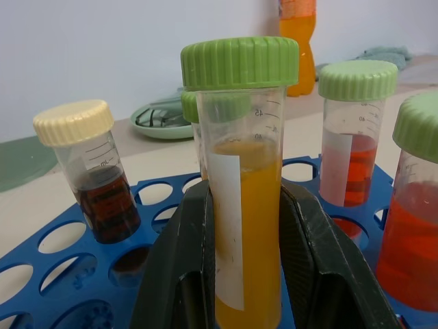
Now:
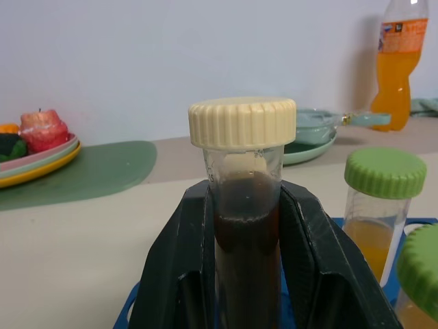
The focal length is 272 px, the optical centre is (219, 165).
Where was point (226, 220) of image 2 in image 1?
moved
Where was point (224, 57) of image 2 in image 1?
[128, 35]
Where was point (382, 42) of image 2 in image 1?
[281, 9]
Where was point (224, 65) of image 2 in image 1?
[130, 43]
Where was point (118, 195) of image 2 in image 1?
[15, 189]
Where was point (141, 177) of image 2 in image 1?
[45, 168]
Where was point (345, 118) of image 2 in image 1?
hidden
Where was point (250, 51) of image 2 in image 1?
[155, 26]
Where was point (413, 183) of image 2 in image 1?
[229, 102]
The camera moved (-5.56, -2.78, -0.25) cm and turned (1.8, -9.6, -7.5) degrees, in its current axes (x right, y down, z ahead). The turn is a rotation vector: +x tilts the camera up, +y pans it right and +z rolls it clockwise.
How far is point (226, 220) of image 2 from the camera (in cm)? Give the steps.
Match in image 1: it moved, so can't triangulate
Depth by eye: about 8.4 cm
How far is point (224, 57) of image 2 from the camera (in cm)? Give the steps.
Match in image 1: (128, 35)
Lens distortion: small
Without the rotation = (128, 35) rotated by (-1.8, 9.6, 7.5) degrees = (193, 42)
Shift in x = 193 - 224 = -31 px
Pixels from centre = 193 - 219 = -26 px
Depth = (focal length * move right - pixels from centre * move ahead) / shift = (272 * (-5.56) - (-26) * (-0.25)) / (-31) = (-1512.32 - 6.5) / (-31) = -1518.82 / (-31) = 49.0 cm
